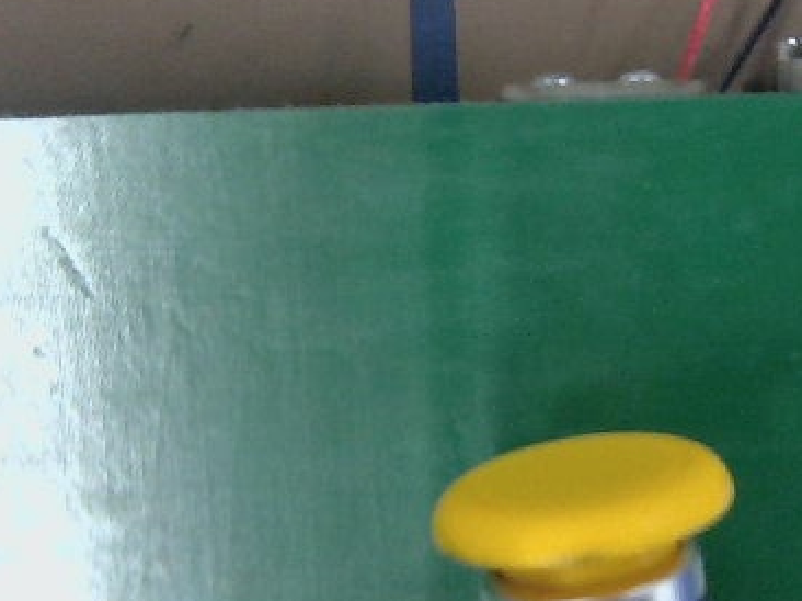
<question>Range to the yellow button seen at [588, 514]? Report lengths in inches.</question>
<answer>around 5.4 inches</answer>
